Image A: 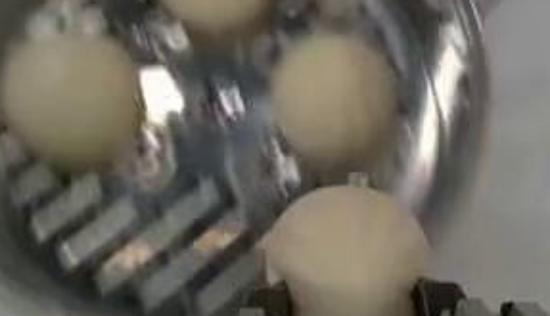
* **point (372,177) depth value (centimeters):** 37.2
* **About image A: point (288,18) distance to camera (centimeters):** 40.1
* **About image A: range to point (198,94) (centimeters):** 38.5
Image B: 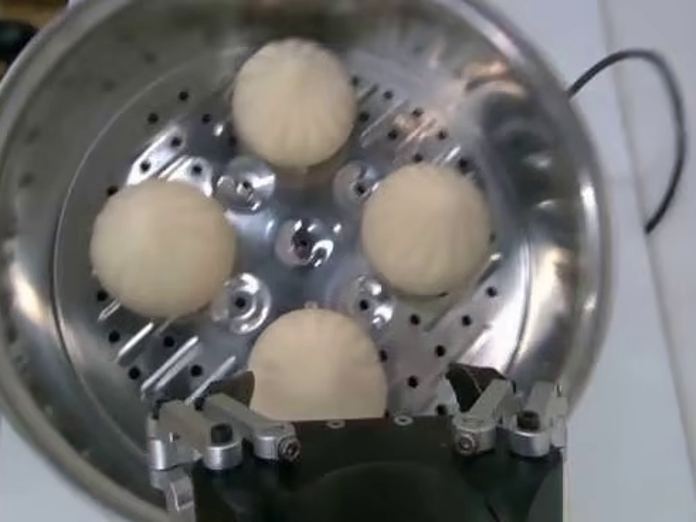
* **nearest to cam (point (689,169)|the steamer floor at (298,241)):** steamer floor at (298,241)
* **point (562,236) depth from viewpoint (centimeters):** 25.1
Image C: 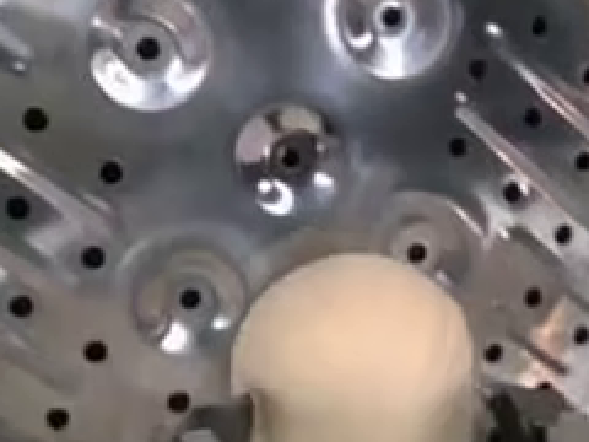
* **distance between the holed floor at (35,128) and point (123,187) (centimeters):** 2.9
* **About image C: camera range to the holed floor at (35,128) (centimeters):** 23.0
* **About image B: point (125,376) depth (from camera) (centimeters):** 25.0
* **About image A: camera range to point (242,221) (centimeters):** 36.5
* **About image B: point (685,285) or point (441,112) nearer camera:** point (441,112)
